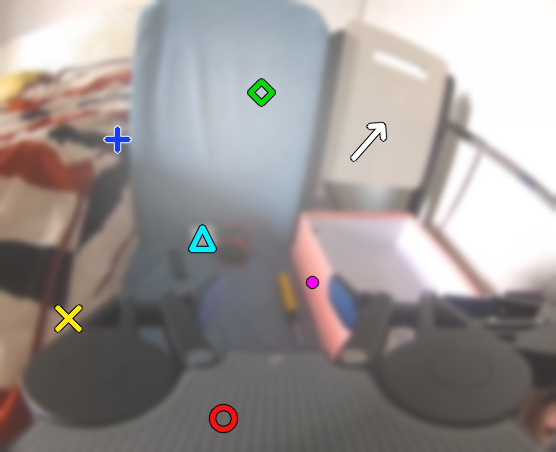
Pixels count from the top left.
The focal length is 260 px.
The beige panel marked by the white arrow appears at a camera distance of 49.7 centimetres.
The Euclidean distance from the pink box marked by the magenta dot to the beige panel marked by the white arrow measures 35.3 centimetres.
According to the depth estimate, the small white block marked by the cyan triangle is 54.9 centimetres from the camera.
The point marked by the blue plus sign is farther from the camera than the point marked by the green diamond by 7.9 centimetres.
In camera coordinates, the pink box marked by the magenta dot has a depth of 47.1 centimetres.
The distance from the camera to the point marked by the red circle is 4.0 centimetres.
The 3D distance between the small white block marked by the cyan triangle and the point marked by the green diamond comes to 32.4 centimetres.
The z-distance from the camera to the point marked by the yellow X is 24.4 centimetres.
